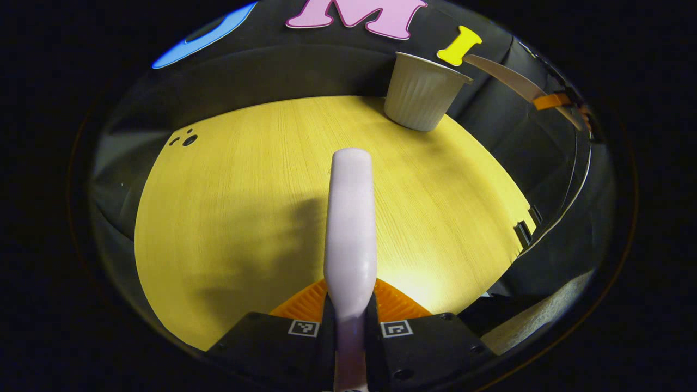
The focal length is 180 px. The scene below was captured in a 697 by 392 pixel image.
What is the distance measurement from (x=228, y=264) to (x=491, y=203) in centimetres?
51.9

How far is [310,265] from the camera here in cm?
19.9

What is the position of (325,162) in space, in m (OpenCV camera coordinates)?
(-0.040, -0.076, 0.301)

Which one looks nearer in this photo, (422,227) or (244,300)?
(244,300)

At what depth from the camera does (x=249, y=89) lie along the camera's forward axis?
31.8 centimetres

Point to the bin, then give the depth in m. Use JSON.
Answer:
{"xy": [422, 92], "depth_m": 0.308}

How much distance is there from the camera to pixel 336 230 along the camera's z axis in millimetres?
115

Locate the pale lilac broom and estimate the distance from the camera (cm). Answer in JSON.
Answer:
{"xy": [350, 218], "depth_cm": 11.9}

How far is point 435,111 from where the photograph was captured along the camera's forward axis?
35.0cm

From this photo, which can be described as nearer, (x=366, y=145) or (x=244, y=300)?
(x=244, y=300)

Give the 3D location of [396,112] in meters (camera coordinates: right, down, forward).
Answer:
(0.130, -0.267, 0.399)

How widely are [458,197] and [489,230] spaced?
0.105 metres

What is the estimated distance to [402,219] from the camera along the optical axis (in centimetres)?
25.5

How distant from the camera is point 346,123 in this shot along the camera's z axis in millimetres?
384

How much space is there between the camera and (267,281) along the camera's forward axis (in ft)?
0.582

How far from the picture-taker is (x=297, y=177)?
274 millimetres

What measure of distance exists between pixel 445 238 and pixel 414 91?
0.370m

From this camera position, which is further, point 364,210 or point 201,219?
point 201,219

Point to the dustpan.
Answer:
(506, 76)

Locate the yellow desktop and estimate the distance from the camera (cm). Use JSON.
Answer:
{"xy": [228, 207], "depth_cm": 22.4}

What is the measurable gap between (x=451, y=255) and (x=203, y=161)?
1.644ft
